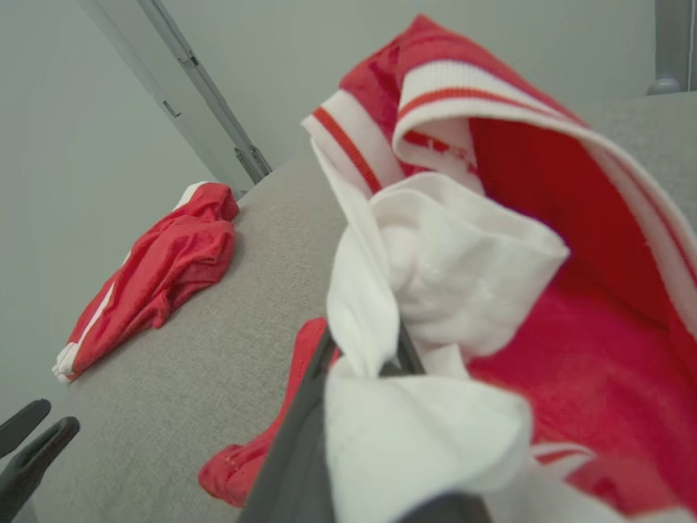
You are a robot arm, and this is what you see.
1. Figure out the length of the garment near column 179, row 255. Report lengths in cm.
It comes to about 25.5 cm.
2. What's the depth of the garment near column 179, row 255 in this frame, in cm?
That's 35.0 cm.
